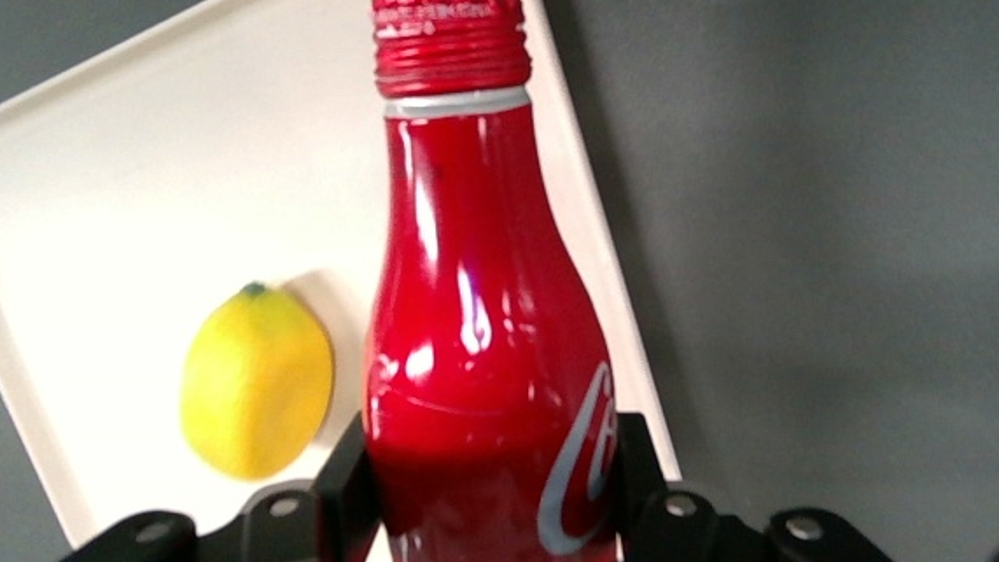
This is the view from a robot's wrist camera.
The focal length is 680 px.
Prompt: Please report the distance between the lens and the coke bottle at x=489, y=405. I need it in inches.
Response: approximately 4.3 inches

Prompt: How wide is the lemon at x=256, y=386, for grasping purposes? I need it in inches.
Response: approximately 2.3 inches

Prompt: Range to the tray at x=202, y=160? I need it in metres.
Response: approximately 0.288 metres

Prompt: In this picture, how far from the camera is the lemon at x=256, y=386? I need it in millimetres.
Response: approximately 252 millimetres

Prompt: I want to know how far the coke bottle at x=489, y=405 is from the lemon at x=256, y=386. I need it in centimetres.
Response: approximately 17.7 centimetres

